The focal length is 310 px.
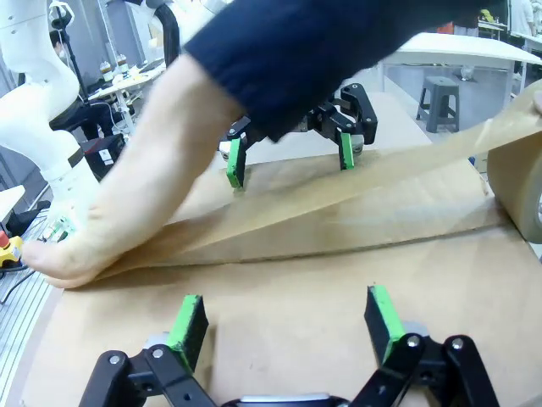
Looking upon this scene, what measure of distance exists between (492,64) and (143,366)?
5.440ft

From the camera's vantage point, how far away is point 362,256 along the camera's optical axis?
0.180 m

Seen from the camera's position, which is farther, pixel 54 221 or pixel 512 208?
pixel 54 221

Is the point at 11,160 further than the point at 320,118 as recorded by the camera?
Yes

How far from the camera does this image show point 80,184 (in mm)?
595

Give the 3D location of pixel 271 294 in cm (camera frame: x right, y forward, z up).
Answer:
(0.0, 17.0, -4.8)

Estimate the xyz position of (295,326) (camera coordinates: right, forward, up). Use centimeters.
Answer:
(1.2, 15.1, -6.0)

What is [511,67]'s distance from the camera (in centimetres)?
105.8

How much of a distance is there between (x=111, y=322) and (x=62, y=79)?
24.64 inches

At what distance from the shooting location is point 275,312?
0.160 meters

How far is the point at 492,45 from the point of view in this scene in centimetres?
121.8

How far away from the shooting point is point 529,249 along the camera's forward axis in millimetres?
144

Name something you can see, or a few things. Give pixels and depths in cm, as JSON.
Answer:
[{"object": "roll", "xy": [518, 175], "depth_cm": 14.7}]

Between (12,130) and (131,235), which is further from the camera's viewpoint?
(12,130)

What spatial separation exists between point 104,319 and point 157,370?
0.093 metres

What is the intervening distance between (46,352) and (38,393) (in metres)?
0.029

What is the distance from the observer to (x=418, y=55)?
1.100 m

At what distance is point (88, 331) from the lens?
0.491 feet
